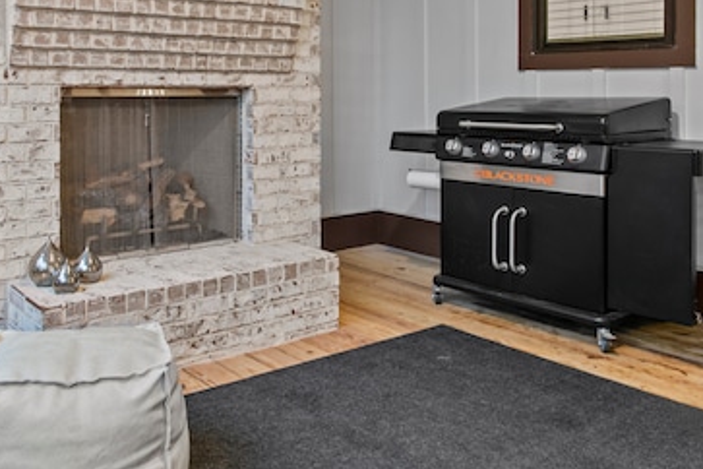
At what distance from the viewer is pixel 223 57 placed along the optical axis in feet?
12.1

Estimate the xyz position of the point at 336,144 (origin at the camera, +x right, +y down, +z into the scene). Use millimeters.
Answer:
(-105, -598, 5290)

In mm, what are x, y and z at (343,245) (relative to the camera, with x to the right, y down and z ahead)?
(-57, 67, 5443)

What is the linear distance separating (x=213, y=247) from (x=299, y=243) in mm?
482

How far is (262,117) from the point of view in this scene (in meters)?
3.89

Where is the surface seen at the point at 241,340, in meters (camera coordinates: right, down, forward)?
(-0.47, 0.44, 3.40)

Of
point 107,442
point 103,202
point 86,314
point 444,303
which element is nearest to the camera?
point 107,442

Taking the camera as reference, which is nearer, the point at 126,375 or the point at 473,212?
the point at 126,375

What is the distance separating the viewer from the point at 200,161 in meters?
3.86

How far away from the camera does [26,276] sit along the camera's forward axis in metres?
3.20

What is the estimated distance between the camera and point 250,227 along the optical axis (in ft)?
12.8

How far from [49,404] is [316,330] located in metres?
1.89

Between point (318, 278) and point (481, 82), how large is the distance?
72.6 inches

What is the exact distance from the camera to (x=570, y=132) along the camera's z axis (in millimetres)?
3503

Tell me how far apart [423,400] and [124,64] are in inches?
73.1

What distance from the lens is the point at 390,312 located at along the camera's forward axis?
13.1 feet

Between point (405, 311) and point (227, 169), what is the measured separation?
1.12 m

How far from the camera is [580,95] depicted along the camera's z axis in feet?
14.1

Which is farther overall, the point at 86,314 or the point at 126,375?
the point at 86,314

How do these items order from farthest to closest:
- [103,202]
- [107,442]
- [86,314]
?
[103,202] → [86,314] → [107,442]

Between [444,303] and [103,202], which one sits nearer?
[103,202]

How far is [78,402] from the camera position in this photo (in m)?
1.86

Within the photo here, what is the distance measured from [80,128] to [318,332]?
4.55 feet
